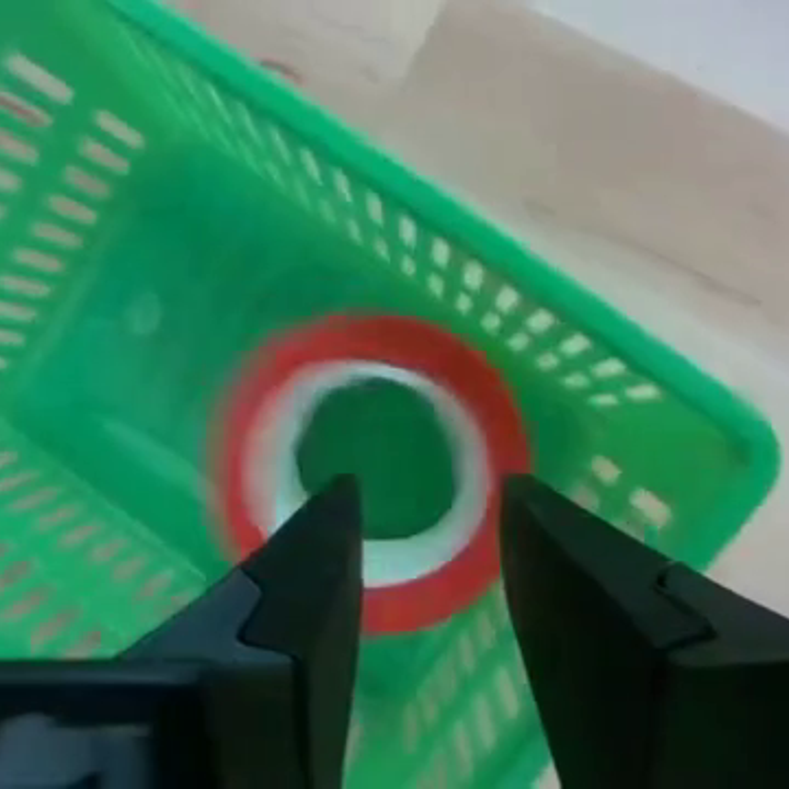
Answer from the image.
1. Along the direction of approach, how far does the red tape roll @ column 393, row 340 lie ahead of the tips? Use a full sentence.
The forward distance from the fingertips along the approach axis to the red tape roll @ column 393, row 340 is 0.044 m.
